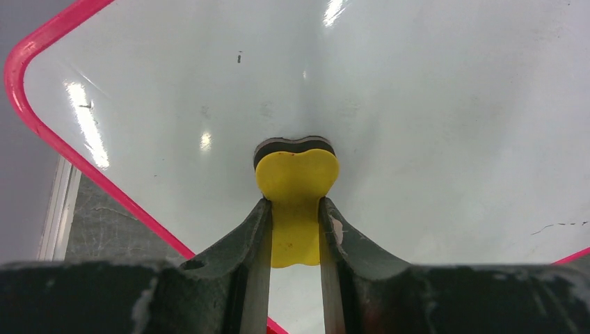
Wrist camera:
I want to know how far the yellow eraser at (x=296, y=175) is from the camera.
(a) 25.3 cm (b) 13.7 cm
b
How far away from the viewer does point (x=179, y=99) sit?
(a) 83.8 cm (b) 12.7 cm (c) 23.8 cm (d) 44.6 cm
b
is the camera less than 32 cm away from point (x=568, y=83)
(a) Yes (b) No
a
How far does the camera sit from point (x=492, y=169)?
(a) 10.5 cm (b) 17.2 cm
b
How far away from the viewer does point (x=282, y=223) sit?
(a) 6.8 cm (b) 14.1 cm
b
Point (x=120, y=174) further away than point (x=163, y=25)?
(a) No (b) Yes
b
